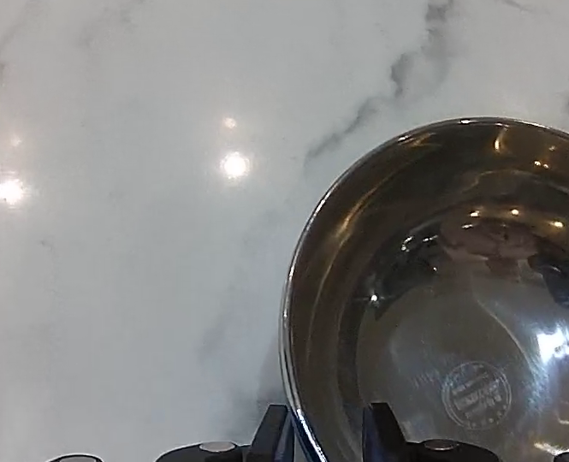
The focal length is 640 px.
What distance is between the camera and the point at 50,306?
0.712 feet

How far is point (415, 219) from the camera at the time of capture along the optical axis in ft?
0.555

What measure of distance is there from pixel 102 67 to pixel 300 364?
0.185 m

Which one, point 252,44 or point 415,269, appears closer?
point 415,269

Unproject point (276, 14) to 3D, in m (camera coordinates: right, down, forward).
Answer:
(-0.005, -0.104, 0.295)

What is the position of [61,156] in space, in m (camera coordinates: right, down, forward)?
(-0.091, -0.031, 0.248)

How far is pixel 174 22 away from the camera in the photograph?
11.37 inches

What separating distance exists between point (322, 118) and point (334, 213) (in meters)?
0.115

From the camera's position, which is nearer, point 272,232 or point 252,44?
point 272,232

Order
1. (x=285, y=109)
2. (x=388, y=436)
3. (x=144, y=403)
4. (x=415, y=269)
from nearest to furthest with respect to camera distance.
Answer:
(x=388, y=436)
(x=415, y=269)
(x=144, y=403)
(x=285, y=109)

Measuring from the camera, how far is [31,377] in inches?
8.05

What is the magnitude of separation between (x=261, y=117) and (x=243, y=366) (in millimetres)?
106

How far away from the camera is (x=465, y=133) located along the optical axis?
168 millimetres

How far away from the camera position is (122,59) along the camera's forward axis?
0.275 meters

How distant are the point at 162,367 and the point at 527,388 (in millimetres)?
118

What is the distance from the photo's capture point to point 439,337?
17.5cm

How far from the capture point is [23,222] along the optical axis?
233 mm

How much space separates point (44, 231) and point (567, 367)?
0.621 ft

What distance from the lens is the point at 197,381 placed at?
0.208 meters

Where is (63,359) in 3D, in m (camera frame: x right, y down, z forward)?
(-0.077, 0.043, 0.209)

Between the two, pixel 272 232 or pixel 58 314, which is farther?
pixel 272 232

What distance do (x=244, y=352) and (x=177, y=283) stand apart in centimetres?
3.5

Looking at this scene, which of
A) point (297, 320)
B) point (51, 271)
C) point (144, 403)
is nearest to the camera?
point (297, 320)
